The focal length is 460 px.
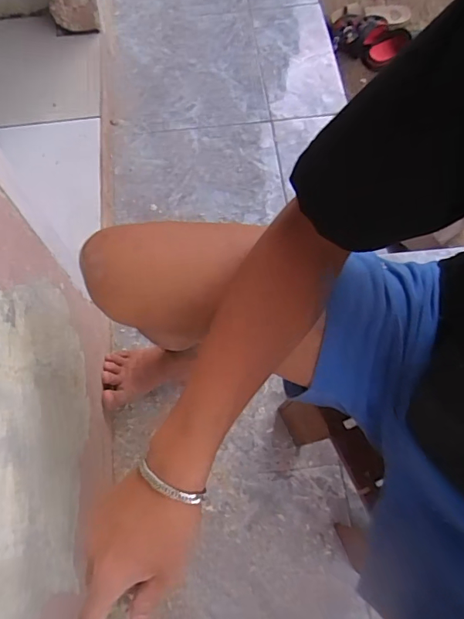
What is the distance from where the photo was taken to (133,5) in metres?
1.271

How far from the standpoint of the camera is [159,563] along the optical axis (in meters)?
0.360

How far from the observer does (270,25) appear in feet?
4.209

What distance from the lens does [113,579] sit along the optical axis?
35.6 cm

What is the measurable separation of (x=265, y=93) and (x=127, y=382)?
33.10 inches

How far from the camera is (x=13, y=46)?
3.871ft

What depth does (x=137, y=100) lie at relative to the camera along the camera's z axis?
114.0 centimetres

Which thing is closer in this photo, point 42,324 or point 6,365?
point 6,365

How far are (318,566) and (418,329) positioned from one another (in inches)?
20.87

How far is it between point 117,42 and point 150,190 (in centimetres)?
50.8

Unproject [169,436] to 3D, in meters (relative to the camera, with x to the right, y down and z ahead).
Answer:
(-0.051, 0.100, 0.373)

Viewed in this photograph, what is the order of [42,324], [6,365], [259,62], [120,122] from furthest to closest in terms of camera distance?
[259,62]
[120,122]
[42,324]
[6,365]

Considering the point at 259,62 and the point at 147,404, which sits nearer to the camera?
the point at 147,404

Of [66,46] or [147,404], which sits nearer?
[147,404]

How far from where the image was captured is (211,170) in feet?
3.590

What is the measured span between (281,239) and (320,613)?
681 mm

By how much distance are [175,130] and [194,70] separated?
0.212 meters

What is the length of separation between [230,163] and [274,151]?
0.117 m

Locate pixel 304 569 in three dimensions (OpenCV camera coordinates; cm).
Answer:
(11.8, 43.0, 81.3)

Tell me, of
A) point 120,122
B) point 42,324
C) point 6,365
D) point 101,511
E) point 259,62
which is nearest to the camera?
point 101,511

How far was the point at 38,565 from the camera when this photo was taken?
1.538ft

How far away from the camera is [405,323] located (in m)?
0.480

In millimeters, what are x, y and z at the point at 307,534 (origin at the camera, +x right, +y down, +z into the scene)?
(127, 382, 831)
